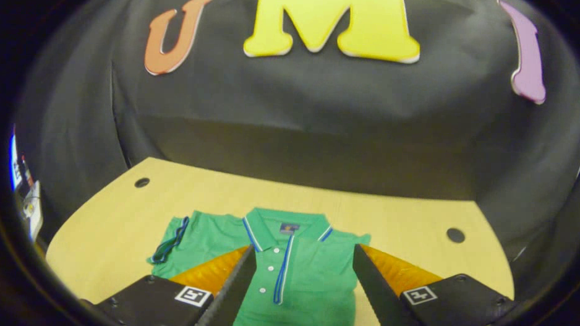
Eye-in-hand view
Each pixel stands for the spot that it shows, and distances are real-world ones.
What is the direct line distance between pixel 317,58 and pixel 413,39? 7.5 in
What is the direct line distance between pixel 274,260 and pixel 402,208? 12.9 in
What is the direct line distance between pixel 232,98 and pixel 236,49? 5.2 in
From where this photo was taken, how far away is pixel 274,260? 11.8 in
